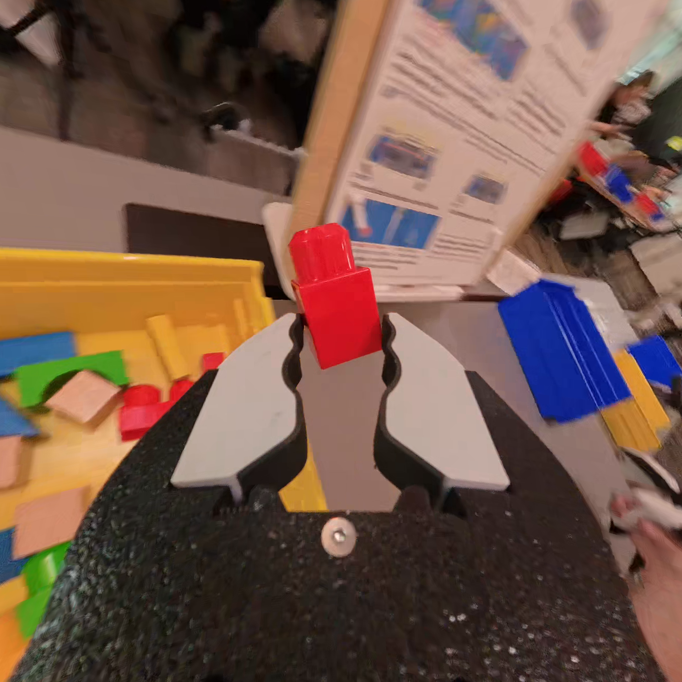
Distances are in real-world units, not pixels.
Q: Give an estimate of the distance between pixel <628, 428> and pixel <506, 229>.
A: 92.0 centimetres
Q: closest to cam between pixel <628, 428> and pixel <304, 316>?
A: Pixel <304, 316>
Q: How far back from the lens is pixel <402, 171>?
A: 24.0 centimetres
Q: I'm wondering how far pixel <402, 171> is from pixel <617, 379>.
A: 73.2 centimetres
Q: Measure pixel <184, 495> to pixel <304, 316>, straight line.
A: 7.9 centimetres
Q: depth from camera for pixel <536, 476>
A: 6.2 centimetres
Q: Pixel <617, 379> is it farther from camera than pixel <506, 229>?
A: Yes
